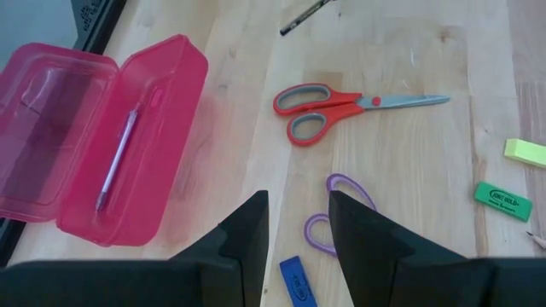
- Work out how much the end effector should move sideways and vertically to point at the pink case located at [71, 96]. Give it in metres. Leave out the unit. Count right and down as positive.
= -0.28, -0.01
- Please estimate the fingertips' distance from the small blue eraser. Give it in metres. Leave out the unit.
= 0.18
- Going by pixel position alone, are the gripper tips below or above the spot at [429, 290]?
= Above.
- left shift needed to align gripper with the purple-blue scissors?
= Nope.
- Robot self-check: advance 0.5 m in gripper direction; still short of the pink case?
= Nope.
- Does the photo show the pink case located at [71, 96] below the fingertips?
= Nope.
